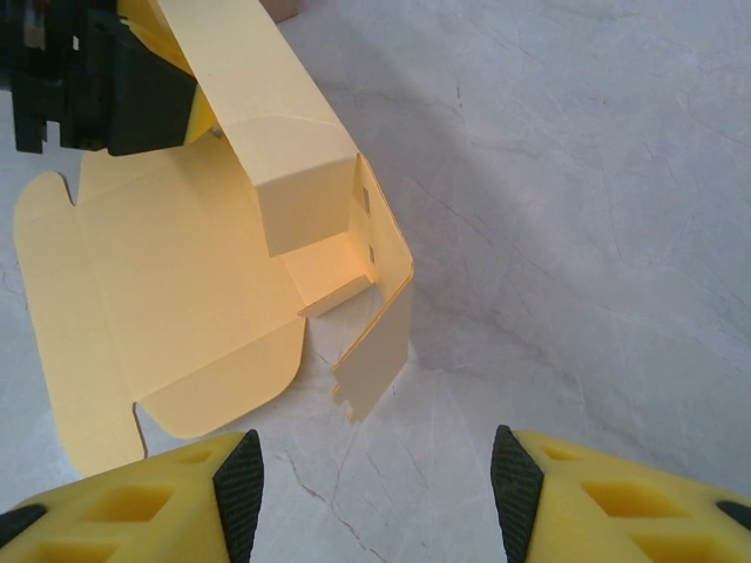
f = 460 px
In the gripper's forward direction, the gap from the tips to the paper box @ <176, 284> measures 16.8 cm.
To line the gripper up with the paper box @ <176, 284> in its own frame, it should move 11.3 cm left and 4.5 cm down.
